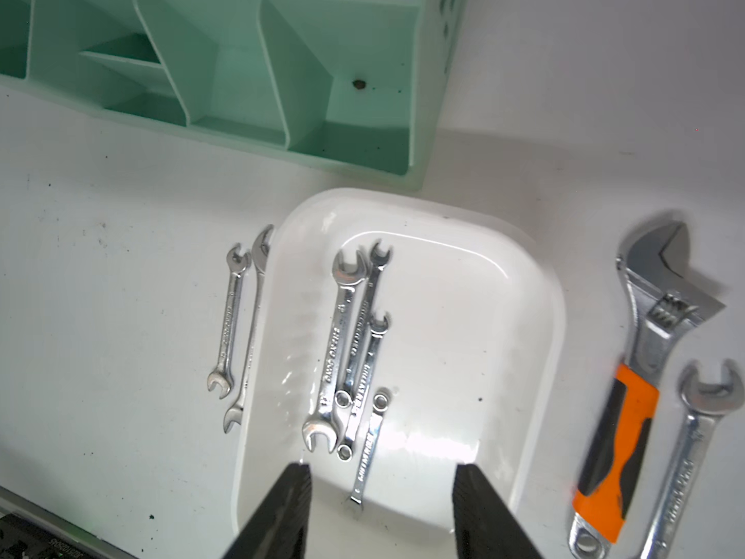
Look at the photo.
Relative to the gripper, how far over to the left or right is the shorter combination wrench at pixel (239, 263) in m?
Left by 0.111 meters.
How far forward is the broad open-ended wrench at pixel (318, 425), measured from the fingertips along where the gripper points in m?
0.136 meters.
What's the approach distance from the fingertips to the shorter combination wrench at pixel (239, 263) in m?
0.198 meters.
